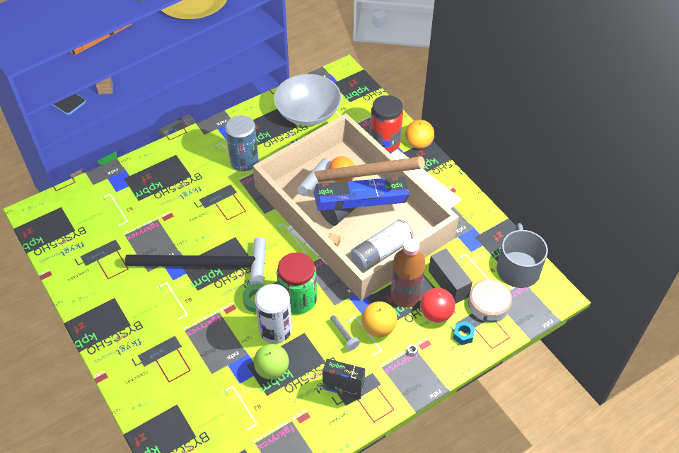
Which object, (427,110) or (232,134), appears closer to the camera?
(232,134)

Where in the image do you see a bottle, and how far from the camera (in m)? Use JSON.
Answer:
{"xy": [407, 274], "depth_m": 1.664}

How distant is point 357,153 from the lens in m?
2.006

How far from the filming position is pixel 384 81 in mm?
3280

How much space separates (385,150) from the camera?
1916 millimetres

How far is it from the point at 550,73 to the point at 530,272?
522 millimetres

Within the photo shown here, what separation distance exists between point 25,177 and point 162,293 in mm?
1444

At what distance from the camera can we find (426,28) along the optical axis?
135.78 inches

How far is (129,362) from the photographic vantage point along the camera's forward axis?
66.21 inches

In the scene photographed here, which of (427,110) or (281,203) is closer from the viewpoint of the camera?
(281,203)

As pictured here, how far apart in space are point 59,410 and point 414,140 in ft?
4.286

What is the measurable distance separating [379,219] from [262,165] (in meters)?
0.281

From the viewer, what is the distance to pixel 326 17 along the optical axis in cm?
350.4

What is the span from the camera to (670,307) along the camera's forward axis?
268.1 centimetres

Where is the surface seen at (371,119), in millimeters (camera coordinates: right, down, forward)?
(73, -242, 1951)

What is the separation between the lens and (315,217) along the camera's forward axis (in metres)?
1.893

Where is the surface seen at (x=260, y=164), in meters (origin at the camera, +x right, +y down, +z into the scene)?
(-0.172, -0.135, 1.890)

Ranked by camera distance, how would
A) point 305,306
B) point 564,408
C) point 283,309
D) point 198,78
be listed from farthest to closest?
point 198,78
point 564,408
point 305,306
point 283,309
